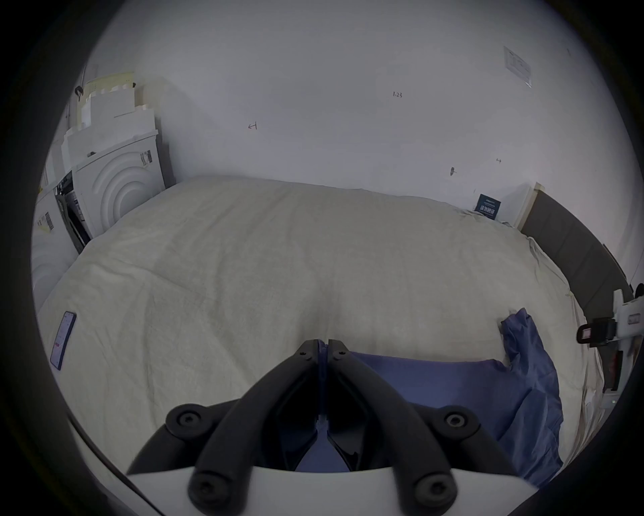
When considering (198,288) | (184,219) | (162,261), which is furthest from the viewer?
(184,219)

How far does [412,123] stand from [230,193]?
2.700 ft

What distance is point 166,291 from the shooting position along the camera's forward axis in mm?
287

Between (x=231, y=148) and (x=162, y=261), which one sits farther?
(x=231, y=148)

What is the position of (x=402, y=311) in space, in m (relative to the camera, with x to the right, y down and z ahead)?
(0.142, 0.094, 0.310)

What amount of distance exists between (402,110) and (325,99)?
33.3 cm

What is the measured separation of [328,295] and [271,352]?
0.138m

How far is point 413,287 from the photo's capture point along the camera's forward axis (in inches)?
14.11

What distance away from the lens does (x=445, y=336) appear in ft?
0.890

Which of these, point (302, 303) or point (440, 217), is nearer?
point (302, 303)

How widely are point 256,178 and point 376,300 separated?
87.5 cm

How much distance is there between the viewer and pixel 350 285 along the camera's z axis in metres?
0.352

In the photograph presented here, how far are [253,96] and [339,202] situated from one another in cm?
66.9

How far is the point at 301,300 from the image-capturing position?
1.035ft

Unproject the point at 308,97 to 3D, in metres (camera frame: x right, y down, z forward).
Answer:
(-0.063, -0.699, 0.628)

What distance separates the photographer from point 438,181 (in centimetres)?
77.5

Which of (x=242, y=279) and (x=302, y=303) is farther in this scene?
(x=242, y=279)

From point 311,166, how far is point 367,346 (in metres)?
0.818

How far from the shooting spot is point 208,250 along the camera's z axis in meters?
0.392

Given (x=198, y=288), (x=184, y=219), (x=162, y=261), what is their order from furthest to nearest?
(x=184, y=219), (x=162, y=261), (x=198, y=288)

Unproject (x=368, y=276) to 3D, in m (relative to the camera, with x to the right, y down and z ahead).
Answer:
(0.091, 0.036, 0.373)

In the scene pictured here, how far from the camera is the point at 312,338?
26.4 centimetres

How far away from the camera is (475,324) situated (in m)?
0.286
